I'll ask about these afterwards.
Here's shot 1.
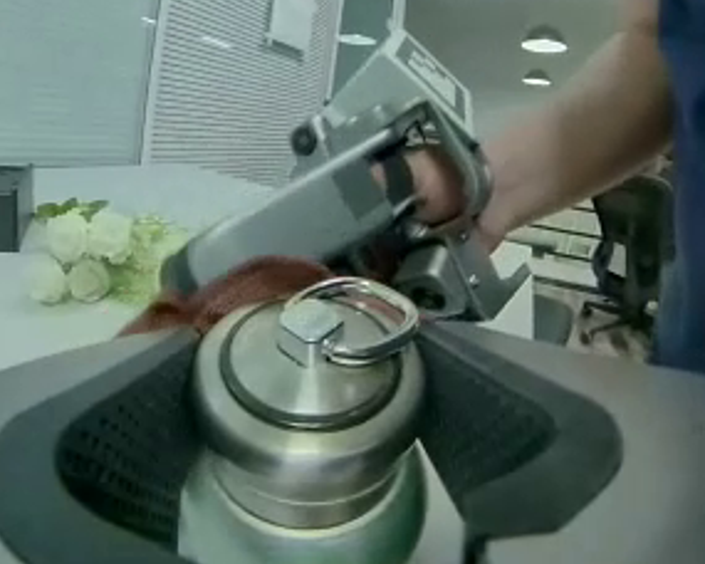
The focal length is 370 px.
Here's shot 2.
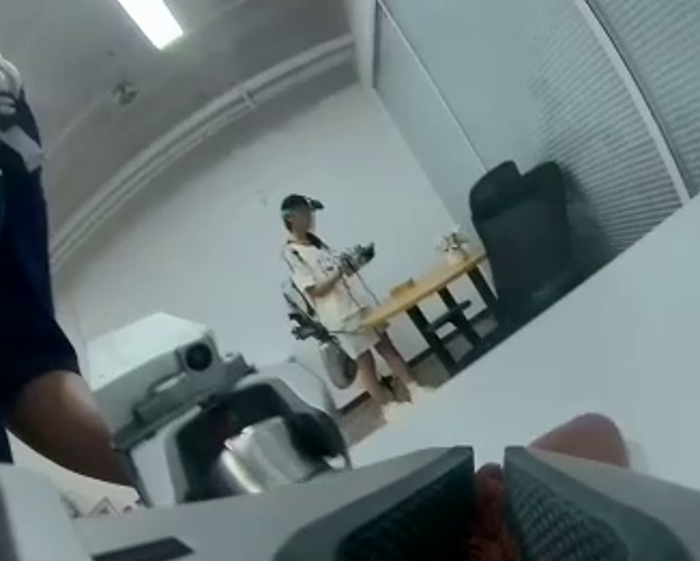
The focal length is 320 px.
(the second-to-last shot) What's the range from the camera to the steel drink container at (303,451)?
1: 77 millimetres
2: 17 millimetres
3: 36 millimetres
1: 77 millimetres
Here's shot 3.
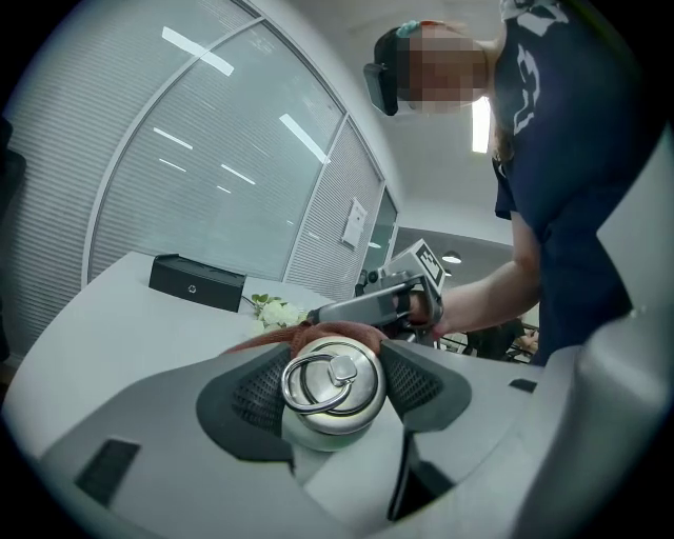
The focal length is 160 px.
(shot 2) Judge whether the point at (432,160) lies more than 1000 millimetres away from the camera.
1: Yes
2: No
1: Yes
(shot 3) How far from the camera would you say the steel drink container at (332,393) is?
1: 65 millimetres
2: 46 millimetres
1: 65 millimetres
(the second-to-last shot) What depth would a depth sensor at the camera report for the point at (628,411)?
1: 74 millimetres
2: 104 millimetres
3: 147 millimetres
3: 147 millimetres
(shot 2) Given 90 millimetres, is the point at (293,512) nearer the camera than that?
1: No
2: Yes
2: Yes
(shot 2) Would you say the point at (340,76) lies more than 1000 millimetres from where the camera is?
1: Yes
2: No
1: Yes
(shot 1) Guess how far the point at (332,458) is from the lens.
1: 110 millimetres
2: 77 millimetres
2: 77 millimetres
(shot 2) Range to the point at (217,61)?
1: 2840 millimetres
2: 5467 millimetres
1: 2840 millimetres
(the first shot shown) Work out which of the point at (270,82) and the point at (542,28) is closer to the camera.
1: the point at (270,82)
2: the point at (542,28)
1: the point at (270,82)
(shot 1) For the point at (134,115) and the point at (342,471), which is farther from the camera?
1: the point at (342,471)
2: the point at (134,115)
2: the point at (134,115)
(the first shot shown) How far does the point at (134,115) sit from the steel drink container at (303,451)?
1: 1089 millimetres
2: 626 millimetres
1: 1089 millimetres
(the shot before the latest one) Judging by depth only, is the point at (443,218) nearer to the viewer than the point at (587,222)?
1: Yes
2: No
2: No
